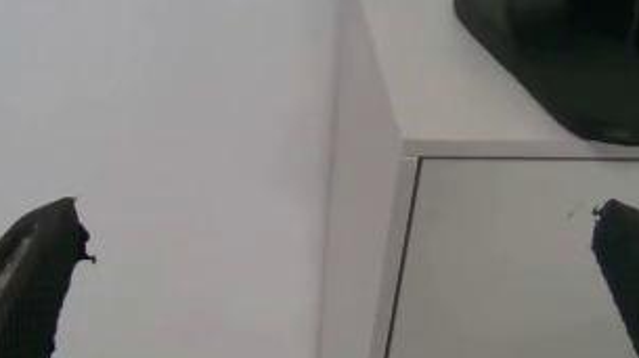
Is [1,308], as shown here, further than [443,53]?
No

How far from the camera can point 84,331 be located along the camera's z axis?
0.74m

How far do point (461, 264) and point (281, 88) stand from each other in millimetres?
293

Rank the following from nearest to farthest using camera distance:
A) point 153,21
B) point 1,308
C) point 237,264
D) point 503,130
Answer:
point 1,308, point 503,130, point 153,21, point 237,264

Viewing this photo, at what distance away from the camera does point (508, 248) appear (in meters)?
0.35

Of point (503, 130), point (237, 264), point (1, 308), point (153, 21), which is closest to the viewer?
point (1, 308)

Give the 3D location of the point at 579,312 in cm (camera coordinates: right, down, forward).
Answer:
(14.6, 7.6, 38.6)

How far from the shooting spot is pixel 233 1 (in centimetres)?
55.9

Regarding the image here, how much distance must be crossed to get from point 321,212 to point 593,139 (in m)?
0.37

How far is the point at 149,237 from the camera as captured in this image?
67.2 centimetres

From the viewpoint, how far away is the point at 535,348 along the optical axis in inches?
15.80

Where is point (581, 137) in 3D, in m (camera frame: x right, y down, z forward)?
(0.118, -0.018, 0.320)

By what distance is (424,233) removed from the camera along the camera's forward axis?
339mm

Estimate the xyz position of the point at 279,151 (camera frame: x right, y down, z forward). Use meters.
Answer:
(-0.039, -0.024, 0.629)

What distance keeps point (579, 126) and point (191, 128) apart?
376 millimetres

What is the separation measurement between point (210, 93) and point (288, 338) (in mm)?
311

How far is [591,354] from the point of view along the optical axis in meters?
0.41

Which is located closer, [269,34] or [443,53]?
[443,53]

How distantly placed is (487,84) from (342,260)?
20.7cm

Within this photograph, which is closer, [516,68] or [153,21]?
[516,68]

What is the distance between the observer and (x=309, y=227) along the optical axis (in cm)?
67.7

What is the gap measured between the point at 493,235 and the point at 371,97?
109 millimetres

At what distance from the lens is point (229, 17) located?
565mm
